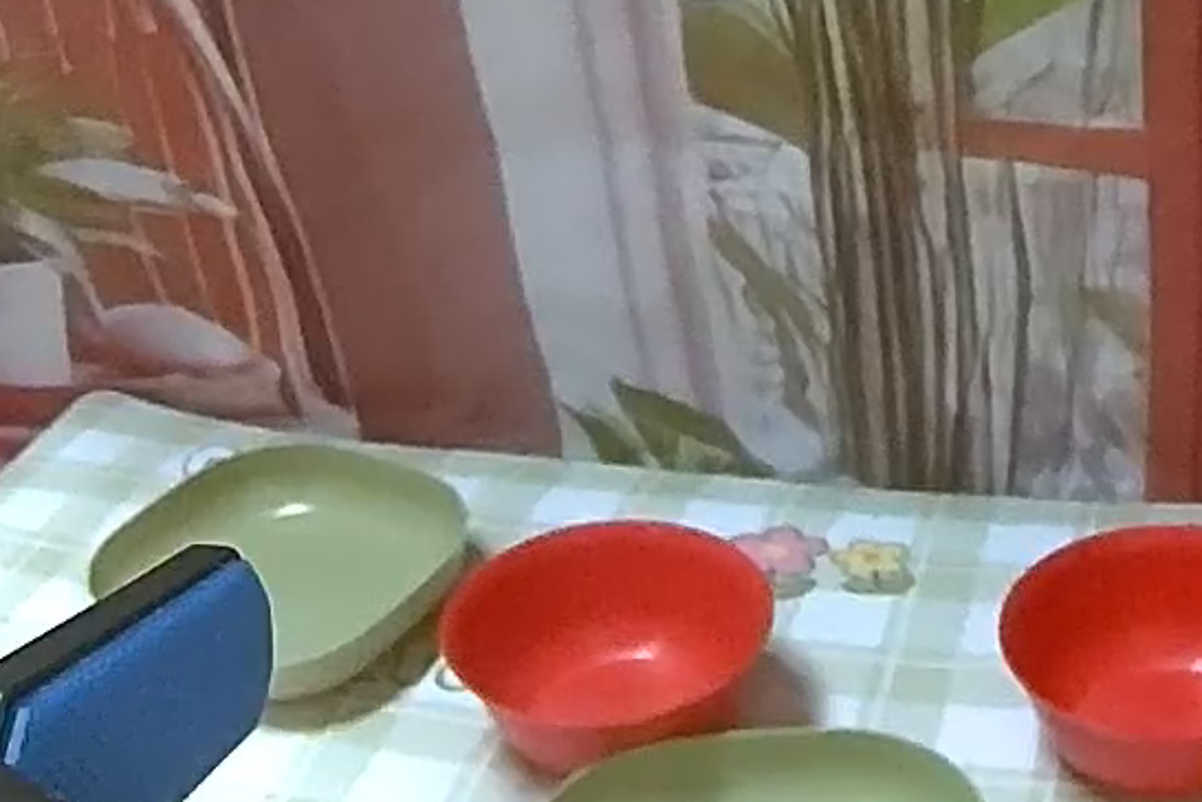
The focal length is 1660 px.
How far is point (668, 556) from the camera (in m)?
0.605
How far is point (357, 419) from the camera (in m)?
0.827
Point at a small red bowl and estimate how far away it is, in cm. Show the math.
Location: (604, 635)
Edges: (461, 679), (771, 591)
Apparent size = sqrt((771 - 461)^2 + (679 - 591)^2) = 322 px
Actual size ≈ 11.6 cm
Depth = focal length * actual size / apparent size = 1660 * 11.6 / 322 = 59.8 cm
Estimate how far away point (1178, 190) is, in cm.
66.7
